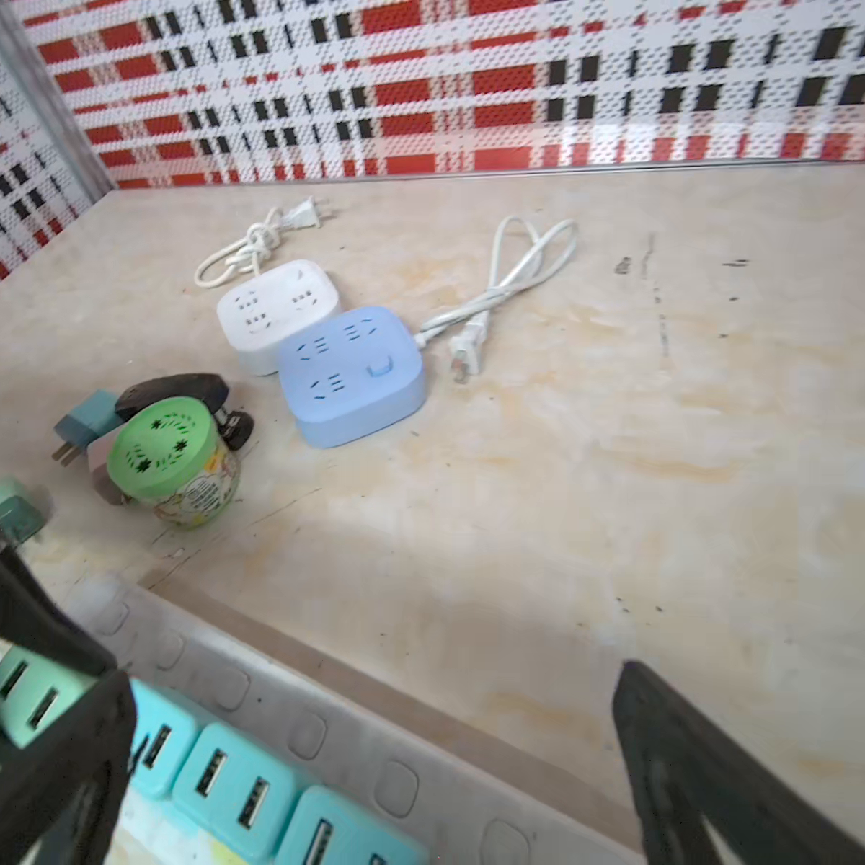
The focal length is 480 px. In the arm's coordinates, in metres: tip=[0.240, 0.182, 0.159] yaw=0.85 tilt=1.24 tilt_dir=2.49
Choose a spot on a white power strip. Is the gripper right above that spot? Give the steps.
White power strip: pixel (270, 308)
Spot straight below the gripper: (432, 800)
Offset right in the image: about -0.102 m
Offset up in the image: about 0.318 m
Image right, in the arm's axes = (cos(yaw), sin(yaw)) = (cos(0.85), sin(0.85)) = (0.660, 0.751)
Image up, in the arm's axes = (-sin(yaw), cos(yaw)) = (-0.751, 0.660)
Move = offset right * image right + offset up * image up = -0.102 * (0.660, 0.751) + 0.318 * (-0.751, 0.660) = (-0.306, 0.133) m
Goal = tip + move = (0.240, 0.182) + (-0.306, 0.133) = (-0.066, 0.315) m
Length of the move = sqrt((-0.306)^2 + 0.133^2) = 0.334 m
Lined up (within 0.02 m)? 0.334 >= 0.02, so no
